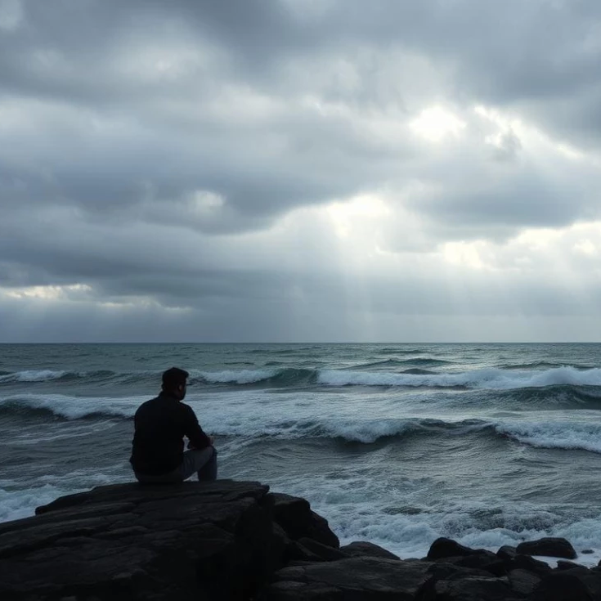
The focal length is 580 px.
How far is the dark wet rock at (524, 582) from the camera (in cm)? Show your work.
Edge pixels: (508, 574), (535, 588)
Actual span ≈ 31.5 cm
Span in pixels = sqrt((535 - 508)^2 + (588 - 574)^2) = 30 px
Distance = focal length * actual span / span in pixels = 580 * 31.5 / 30 = 609.0 cm
